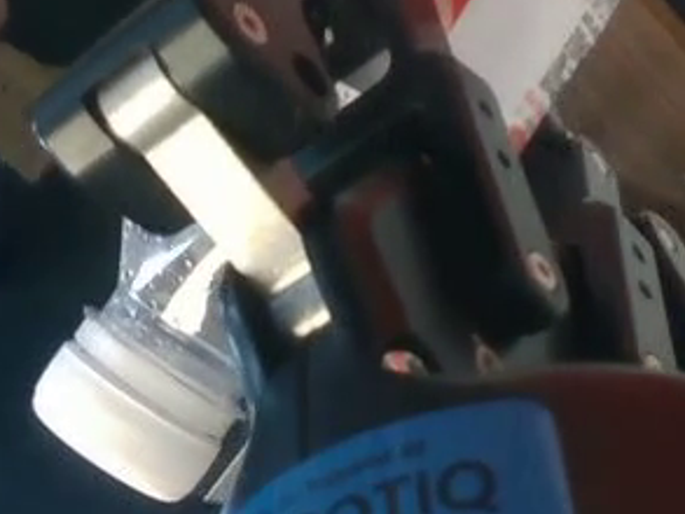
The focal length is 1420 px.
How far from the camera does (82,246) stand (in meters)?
3.24

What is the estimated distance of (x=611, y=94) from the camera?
3.460 feet

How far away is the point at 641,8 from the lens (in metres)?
0.87

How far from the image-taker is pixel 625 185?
4.064 feet

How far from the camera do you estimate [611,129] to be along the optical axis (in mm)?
1127
